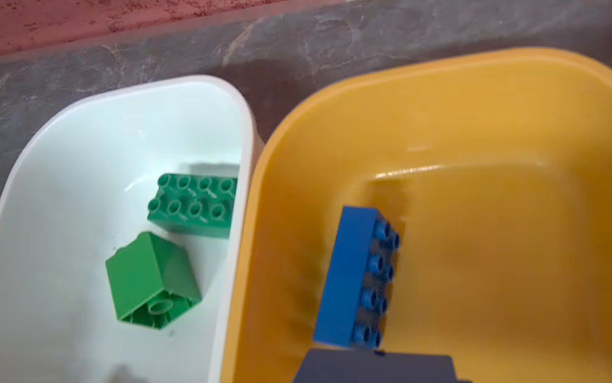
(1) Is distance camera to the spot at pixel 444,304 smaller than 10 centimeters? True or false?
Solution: False
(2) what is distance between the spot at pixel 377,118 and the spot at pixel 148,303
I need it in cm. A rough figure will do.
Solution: 16 centimeters
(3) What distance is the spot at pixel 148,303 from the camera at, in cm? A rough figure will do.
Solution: 25 centimeters
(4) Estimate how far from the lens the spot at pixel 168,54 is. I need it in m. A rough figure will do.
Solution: 0.38 meters
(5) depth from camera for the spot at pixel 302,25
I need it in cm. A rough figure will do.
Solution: 33 centimeters
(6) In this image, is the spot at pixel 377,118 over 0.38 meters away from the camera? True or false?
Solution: False
